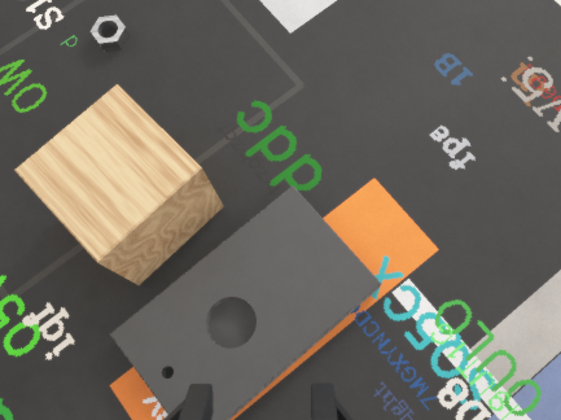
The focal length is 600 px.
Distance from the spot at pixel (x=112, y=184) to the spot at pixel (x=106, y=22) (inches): 3.8
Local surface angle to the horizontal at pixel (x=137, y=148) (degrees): 0
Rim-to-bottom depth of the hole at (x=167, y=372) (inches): 0.2
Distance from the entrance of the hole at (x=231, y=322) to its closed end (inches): 0.2
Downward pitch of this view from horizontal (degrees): 73
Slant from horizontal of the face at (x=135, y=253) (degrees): 90
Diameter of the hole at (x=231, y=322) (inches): 0.7
